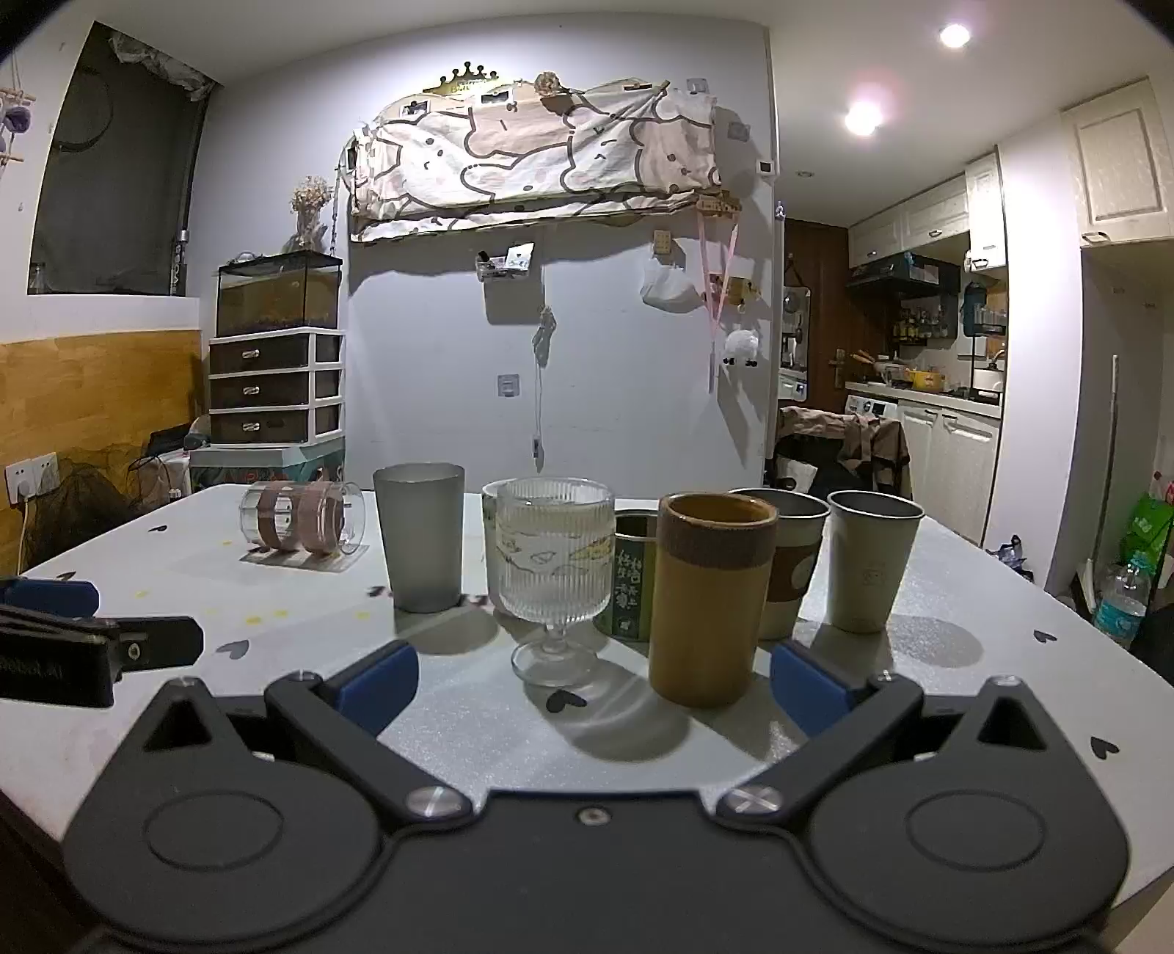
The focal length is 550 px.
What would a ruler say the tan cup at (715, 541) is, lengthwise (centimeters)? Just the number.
13
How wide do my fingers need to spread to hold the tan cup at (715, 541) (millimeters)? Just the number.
65
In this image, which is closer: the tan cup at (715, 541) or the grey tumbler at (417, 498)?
tan cup
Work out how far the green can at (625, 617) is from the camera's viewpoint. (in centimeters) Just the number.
39
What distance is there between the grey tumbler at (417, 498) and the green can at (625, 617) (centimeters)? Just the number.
18
